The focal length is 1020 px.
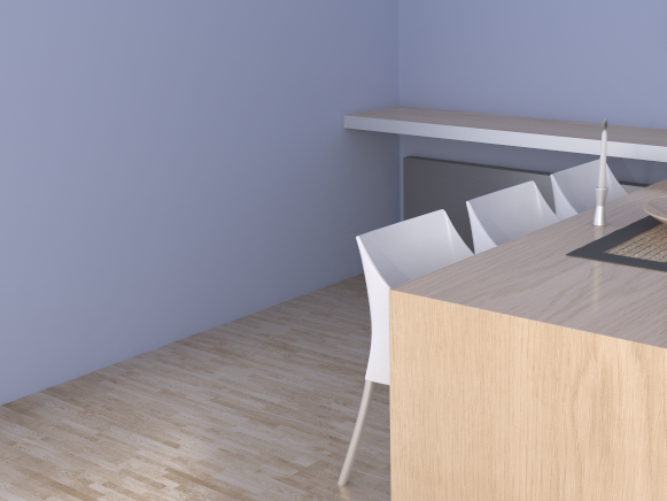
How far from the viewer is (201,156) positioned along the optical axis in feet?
14.5

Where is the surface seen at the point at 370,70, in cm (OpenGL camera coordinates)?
(19, 90, -519)

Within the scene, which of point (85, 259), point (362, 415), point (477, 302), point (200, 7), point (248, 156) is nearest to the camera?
point (477, 302)

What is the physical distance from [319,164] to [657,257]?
2.38m

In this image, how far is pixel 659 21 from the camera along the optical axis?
4.40 metres

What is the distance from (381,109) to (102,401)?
2.22m

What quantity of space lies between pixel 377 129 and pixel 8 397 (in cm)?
212

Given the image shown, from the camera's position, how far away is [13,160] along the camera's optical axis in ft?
12.2

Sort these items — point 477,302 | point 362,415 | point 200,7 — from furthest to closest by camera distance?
1. point 200,7
2. point 362,415
3. point 477,302

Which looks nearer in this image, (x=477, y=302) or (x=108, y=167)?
(x=477, y=302)

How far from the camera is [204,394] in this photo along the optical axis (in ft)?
12.7

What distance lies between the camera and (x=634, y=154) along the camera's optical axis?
4.12m

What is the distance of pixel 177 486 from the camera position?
3.16m

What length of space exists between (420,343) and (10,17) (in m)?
1.97

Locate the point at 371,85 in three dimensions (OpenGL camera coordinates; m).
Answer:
(0.20, 0.83, -5.21)

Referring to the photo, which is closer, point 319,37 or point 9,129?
point 9,129

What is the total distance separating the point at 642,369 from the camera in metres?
2.23

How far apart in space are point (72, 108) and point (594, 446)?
2410 millimetres

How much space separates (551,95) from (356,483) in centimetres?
243

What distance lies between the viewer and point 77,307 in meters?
4.03

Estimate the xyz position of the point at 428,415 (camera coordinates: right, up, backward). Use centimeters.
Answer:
(25, -44, -266)

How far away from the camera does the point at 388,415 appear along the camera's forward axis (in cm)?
362

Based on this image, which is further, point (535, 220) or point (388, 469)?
point (535, 220)
